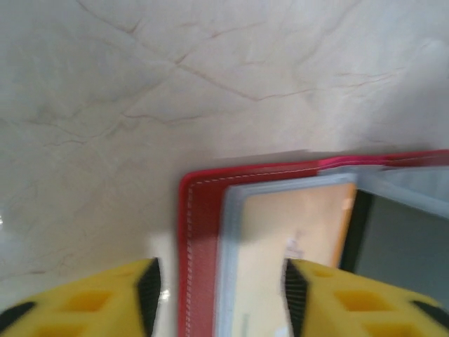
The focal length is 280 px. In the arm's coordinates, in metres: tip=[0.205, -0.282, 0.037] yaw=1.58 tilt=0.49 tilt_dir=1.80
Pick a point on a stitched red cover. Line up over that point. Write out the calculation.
Stitched red cover: at (201, 187)
Going straight down, the gripper lands at: (206, 252)
Error right in the picture: about -0.001 m
Error up in the picture: about 0.027 m
Picture right, in the arm's axes = (cos(yaw), sin(yaw)) = (cos(1.58), sin(1.58)) = (-0.009, 1.000)
Picture up, in the arm's axes = (-sin(yaw), cos(yaw)) = (-1.000, -0.009)
Move = error right * picture right + error up * picture up = -0.001 * (-0.009, 1.000) + 0.027 * (-1.000, -0.009) = (-0.027, -0.001) m
New position = tip + move = (0.205, -0.282) + (-0.027, -0.001) = (0.178, -0.283) m
Distance to move = sqrt((-0.027)^2 + (-0.001)^2) = 0.027 m
Already lined up (within 0.02 m)? 0.027 >= 0.02, so no
